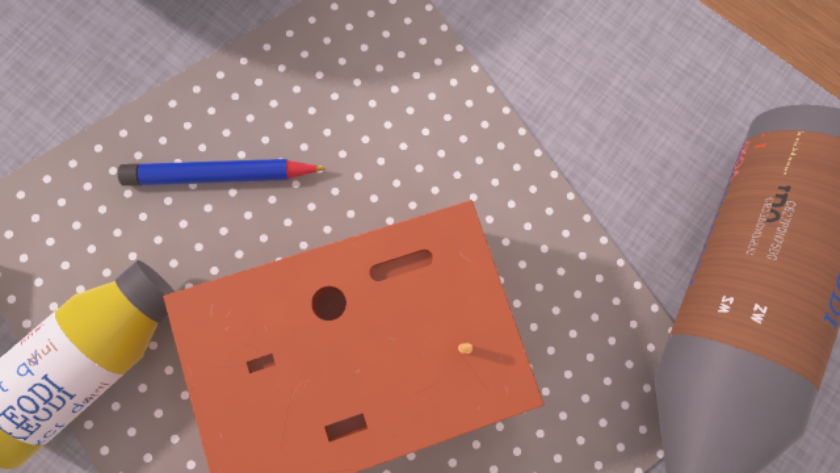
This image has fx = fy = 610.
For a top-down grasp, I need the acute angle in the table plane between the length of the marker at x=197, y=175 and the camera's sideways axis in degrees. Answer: 3
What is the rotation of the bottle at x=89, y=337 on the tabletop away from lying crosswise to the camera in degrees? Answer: 44
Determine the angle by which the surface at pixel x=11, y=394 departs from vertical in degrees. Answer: 88
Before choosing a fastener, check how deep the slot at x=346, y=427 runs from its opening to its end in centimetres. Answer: 1
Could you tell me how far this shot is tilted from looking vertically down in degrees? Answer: 11
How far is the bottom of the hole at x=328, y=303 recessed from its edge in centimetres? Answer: 2
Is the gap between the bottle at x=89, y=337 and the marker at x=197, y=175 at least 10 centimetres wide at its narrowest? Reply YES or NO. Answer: NO
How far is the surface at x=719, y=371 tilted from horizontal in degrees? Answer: 39
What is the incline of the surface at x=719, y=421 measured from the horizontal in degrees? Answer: 38
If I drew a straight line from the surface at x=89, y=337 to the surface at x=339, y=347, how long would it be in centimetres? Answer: 11
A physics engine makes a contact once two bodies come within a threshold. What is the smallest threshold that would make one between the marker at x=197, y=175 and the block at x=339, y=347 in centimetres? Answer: 5
